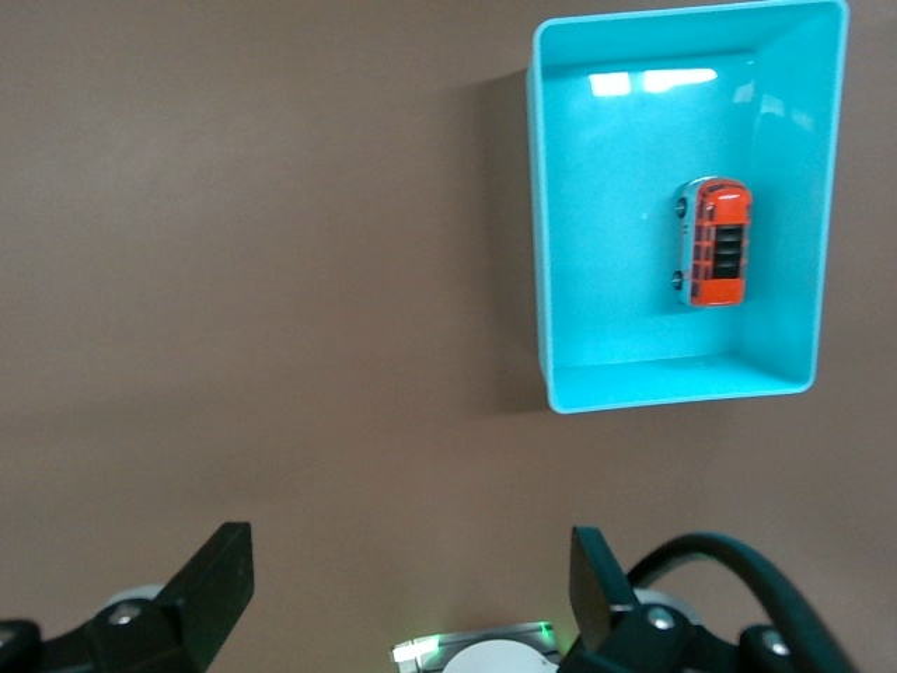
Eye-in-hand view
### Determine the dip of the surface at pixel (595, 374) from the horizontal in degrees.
84 deg

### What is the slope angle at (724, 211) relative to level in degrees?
6 deg

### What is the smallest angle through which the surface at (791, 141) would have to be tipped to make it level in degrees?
86 deg

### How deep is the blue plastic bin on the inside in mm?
99 millimetres

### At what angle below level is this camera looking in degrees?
76 deg

